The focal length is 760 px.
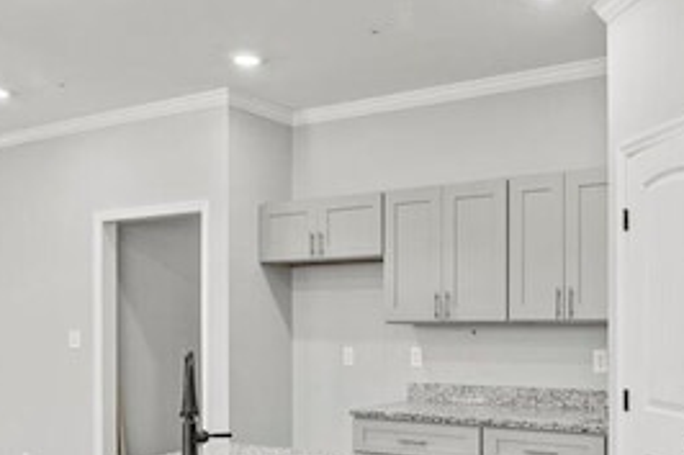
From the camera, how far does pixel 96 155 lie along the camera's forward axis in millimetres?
5446

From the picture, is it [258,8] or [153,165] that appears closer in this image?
[258,8]

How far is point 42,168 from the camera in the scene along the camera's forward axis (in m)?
5.75

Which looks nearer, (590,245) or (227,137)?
(590,245)

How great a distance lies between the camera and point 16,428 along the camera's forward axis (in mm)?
5640

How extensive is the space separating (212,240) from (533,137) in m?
1.98

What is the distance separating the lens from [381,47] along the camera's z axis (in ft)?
13.1

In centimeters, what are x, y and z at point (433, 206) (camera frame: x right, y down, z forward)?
(51, -10, 414)

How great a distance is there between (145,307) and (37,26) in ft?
7.60

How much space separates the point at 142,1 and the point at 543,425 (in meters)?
2.60

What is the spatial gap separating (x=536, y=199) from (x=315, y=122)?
1831 millimetres

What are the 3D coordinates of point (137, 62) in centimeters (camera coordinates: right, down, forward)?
(-107, -85, 436)

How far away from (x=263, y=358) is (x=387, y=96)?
1.77 metres

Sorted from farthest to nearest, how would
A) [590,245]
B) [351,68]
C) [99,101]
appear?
[99,101] > [351,68] > [590,245]

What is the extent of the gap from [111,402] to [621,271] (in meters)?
3.54

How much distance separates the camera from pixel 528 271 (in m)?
3.77

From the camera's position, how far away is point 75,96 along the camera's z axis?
4.99 metres

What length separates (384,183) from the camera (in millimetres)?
4740

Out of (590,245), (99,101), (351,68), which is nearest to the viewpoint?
(590,245)

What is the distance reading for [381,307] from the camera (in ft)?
15.2

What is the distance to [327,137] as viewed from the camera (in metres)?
5.06

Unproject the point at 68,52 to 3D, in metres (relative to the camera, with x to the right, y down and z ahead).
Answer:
(-1.38, -0.86, 4.22)

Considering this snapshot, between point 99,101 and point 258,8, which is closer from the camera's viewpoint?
point 258,8
